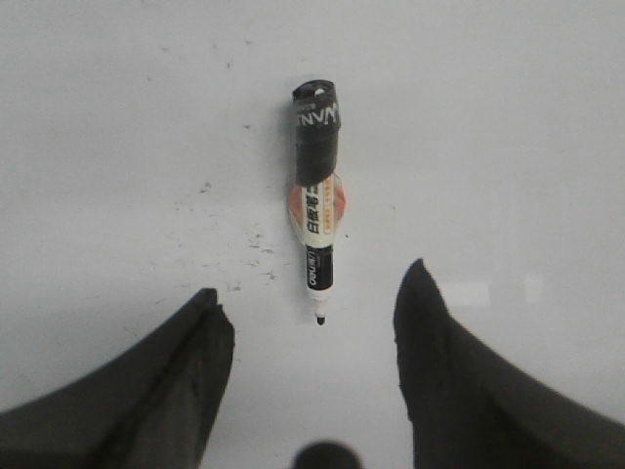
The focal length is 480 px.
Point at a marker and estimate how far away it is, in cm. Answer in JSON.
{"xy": [317, 119], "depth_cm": 20.9}
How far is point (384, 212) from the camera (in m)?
0.27
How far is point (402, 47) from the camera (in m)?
0.22
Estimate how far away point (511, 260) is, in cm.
28.5
